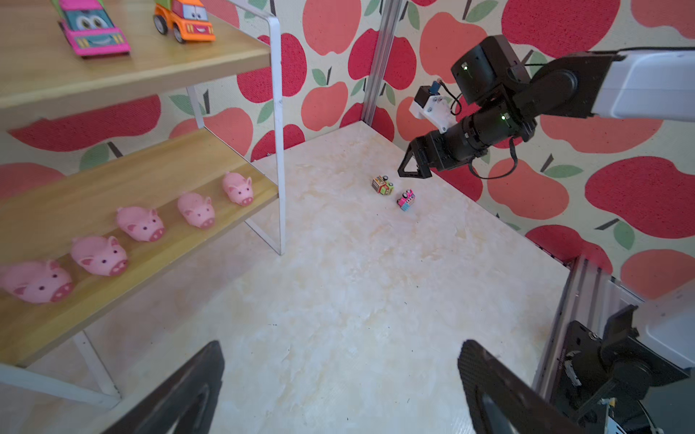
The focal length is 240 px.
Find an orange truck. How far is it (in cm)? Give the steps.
Pixel: (182, 15)
Edges: (154, 21), (208, 21)
Size in pixels = 208 − 154 = 54 px
Real size ≈ 4.5 cm
Distance from the camera = focal length × real size ÷ size in pixels = 240 × 4.5 ÷ 54 = 20.0 cm
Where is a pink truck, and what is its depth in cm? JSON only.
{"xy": [92, 35], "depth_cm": 15.7}
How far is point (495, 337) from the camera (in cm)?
44.6
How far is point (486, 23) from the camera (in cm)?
55.9
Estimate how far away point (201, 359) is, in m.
0.081
